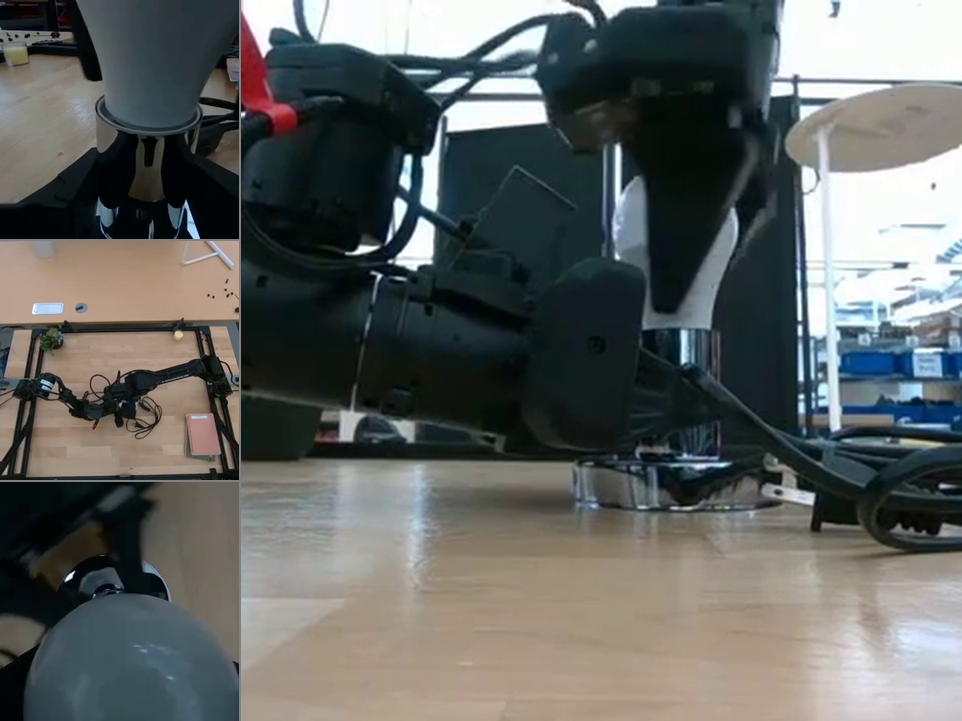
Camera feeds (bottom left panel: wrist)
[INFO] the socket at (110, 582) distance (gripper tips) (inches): 2
